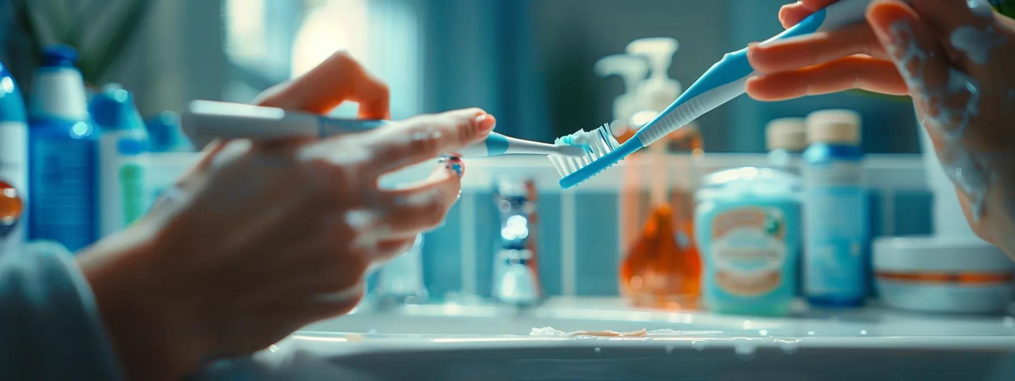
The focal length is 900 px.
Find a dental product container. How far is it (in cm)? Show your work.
Pixel: (61, 155)
Edges: (57, 45), (67, 248)
Span in pixels = √((67 - 57)² + (248 - 45)²) = 203 px
Actual span ≈ 14.5 cm
Distance = focal length · actual span / span in pixels = 900 · 14.5 / 203 = 64.3 cm
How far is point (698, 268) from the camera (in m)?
0.65
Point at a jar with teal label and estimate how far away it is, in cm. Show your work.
Pixel: (748, 240)
Edges: (748, 166), (749, 314)
Span in pixels = √((749 - 748)² + (314 - 166)²) = 148 px
Actual span ≈ 10.0 cm
Distance = focal length · actual span / span in pixels = 900 · 10.0 / 148 = 60.8 cm
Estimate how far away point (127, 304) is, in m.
0.37
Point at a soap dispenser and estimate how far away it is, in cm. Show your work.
Pixel: (669, 215)
Edges: (657, 38), (661, 306)
Span in pixels = √((661 - 657)² + (306 - 38)²) = 268 px
Actual span ≈ 19.6 cm
Distance = focal length · actual span / span in pixels = 900 · 19.6 / 268 = 65.8 cm
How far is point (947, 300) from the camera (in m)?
0.61
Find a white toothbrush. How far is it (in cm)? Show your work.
Pixel: (321, 125)
Edges: (180, 119), (583, 152)
Span in pixels = √((583 - 180)² + (152 - 119)²) = 404 px
Actual span ≈ 16.8 cm
Distance = focal length · actual span / span in pixels = 900 · 16.8 / 404 = 37.4 cm
